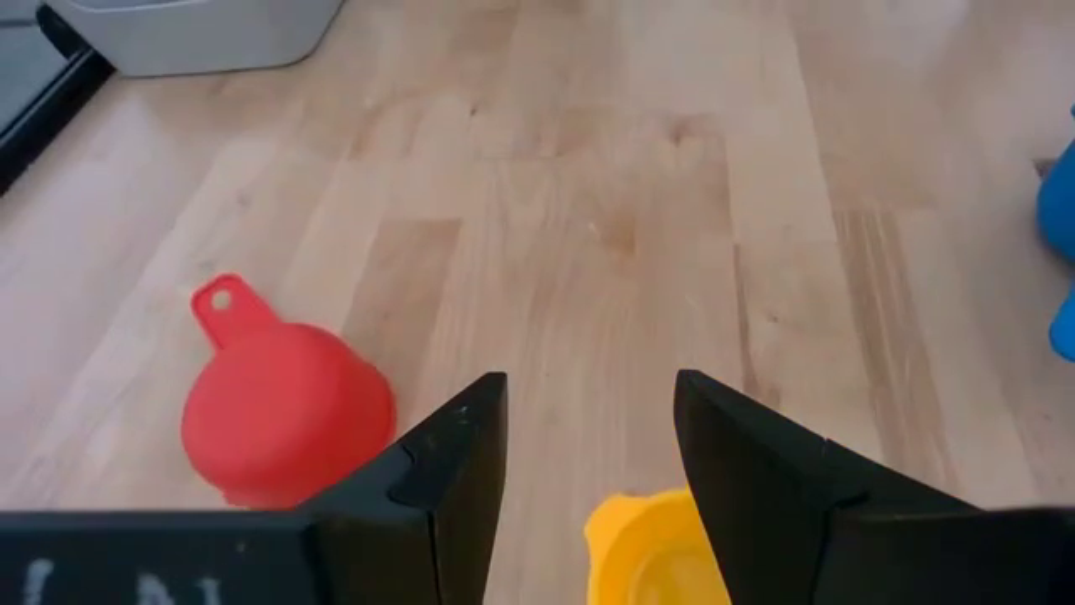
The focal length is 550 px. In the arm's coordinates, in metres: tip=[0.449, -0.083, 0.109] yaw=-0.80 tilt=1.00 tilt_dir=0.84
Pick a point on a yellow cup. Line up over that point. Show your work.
Yellow cup: at (655, 568)
Going straight down, the gripper lands at: (605, 515)
Gap right in the picture ~ 0.014 m
Gap up in the picture ~ -0.013 m
Picture right, in the arm's axes = (cos(yaw), sin(yaw)) = (cos(-0.80), sin(-0.80)) = (0.697, -0.717)
Picture up, in the arm's axes = (-sin(yaw), cos(yaw)) = (0.717, 0.697)
Move = gap right * picture right + gap up * picture up = 0.014 * (0.697, -0.717) + (-0.013) * (0.717, 0.697) = (0.000, -0.019) m
New position = tip + move = (0.449, -0.083) + (0.000, -0.019) = (0.449, -0.102) m
Length of the move = sqrt(0.000**2 + (-0.019)**2) = 0.019 m
Lined up before moving (within 0.02 m)? 0.019 < 0.02, so yes
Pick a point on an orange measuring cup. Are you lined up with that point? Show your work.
Orange measuring cup: at (289, 412)
Going straight down, the gripper lands at: (605, 515)
Gap right in the picture ~ -0.110 m
Gap up in the picture ~ 0.037 m
Picture right, in the arm's axes = (cos(yaw), sin(yaw)) = (cos(-0.80), sin(-0.80)) = (0.697, -0.717)
Picture up, in the arm's axes = (-sin(yaw), cos(yaw)) = (0.717, 0.697)
Move = gap right * picture right + gap up * picture up = -0.110 * (0.697, -0.717) + 0.037 * (0.717, 0.697) = (-0.050, 0.105) m
New position = tip + move = (0.449, -0.083) + (-0.050, 0.105) = (0.399, 0.022) m
Length of the move = sqrt((-0.050)**2 + 0.105**2) = 0.116 m
Lined up (within 0.02 m)? 0.116 >= 0.02, so no
